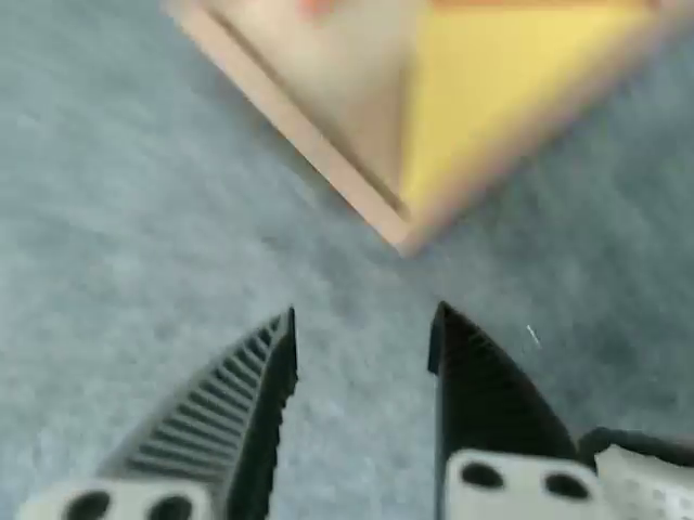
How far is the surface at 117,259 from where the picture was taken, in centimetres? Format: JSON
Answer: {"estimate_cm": 20.4}
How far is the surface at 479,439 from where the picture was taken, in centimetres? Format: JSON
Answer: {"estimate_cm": 8.4}
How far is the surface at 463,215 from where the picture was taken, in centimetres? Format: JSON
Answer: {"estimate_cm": 18.4}
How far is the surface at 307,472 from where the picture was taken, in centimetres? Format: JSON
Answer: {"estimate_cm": 22.5}
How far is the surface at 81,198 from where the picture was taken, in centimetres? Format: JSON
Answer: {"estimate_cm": 19.9}
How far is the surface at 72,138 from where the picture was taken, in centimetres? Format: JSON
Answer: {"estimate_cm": 19.4}
